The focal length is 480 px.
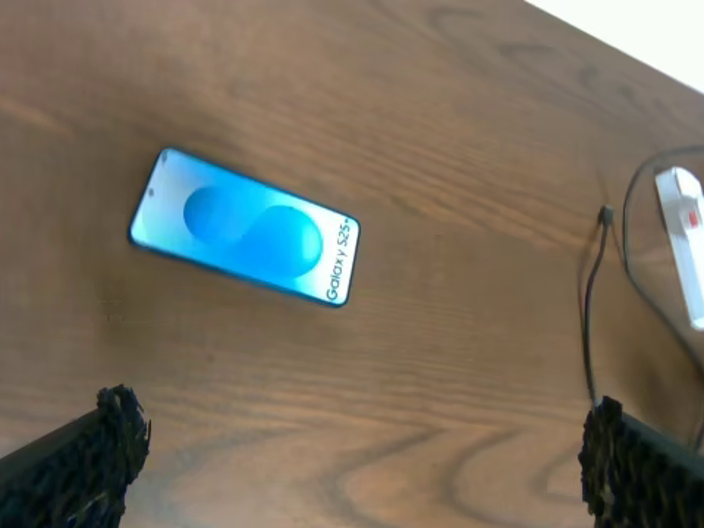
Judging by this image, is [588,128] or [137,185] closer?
[137,185]

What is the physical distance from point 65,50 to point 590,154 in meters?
0.548

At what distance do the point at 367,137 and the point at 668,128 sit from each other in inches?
21.01

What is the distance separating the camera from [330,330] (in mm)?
353

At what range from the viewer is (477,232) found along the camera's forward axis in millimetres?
449

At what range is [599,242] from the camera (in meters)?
0.531

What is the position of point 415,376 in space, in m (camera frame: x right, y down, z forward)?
(0.050, 0.088, 0.373)

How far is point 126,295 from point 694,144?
81.2 cm

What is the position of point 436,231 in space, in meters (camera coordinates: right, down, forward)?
(0.076, -0.029, 0.427)

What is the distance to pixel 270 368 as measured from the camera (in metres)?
0.324

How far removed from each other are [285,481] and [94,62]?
31.3 centimetres

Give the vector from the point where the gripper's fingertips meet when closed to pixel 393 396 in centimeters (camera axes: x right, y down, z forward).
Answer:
(3.0, 6.6, 26.4)

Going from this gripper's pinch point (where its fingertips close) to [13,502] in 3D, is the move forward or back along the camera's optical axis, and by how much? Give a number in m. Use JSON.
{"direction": "back", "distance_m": 0.029}

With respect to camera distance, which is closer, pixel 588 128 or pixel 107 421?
pixel 107 421

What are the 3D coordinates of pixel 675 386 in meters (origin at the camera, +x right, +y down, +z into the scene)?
(0.357, 0.136, 0.513)

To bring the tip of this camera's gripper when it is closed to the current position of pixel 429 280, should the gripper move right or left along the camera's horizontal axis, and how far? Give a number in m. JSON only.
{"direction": "right", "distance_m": 0.064}

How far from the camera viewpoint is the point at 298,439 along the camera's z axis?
0.319 metres

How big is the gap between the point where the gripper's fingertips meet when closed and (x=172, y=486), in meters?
0.233

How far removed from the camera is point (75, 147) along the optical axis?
1.019ft

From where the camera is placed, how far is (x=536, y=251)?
0.478 m

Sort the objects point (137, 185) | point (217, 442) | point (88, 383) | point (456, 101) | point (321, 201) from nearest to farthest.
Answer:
point (88, 383) → point (217, 442) → point (137, 185) → point (321, 201) → point (456, 101)

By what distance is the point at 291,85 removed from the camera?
0.404 meters

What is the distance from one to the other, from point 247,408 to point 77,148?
0.659ft

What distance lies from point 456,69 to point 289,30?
18.9 cm

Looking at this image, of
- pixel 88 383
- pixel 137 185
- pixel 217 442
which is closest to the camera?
pixel 88 383

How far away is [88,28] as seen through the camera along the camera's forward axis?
0.339 m

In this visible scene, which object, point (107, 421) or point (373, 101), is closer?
point (107, 421)
